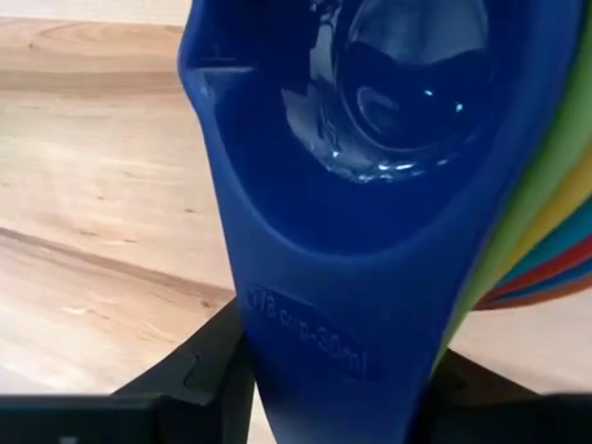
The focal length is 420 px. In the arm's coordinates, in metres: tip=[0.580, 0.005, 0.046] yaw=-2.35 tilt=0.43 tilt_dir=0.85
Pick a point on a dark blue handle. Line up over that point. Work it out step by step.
Dark blue handle: at (328, 329)
Spot straight below the gripper: (302, 305)
Gap right in the picture ≈ 0.016 m
Gap up in the picture ≈ 0.018 m (measured parallel to the ground, though from here the point appears below the landing spot)
Picture right, in the arm's axes = (cos(yaw), sin(yaw)) = (cos(-2.35), sin(-2.35)) = (-0.703, -0.711)
Picture up, in the arm's axes = (-sin(yaw), cos(yaw)) = (0.711, -0.703)
Move = gap right × picture right + gap up × picture up = 0.016 × (-0.703, -0.711) + 0.018 × (0.711, -0.703) = (0.002, -0.024) m
New position = tip + move = (0.580, 0.005) + (0.002, -0.024) = (0.582, -0.019) m
Length of the move = √(0.002² + (-0.024)²) = 0.024 m
Lined up already (within 0.02 m)? 0.024 ≥ 0.02, so no
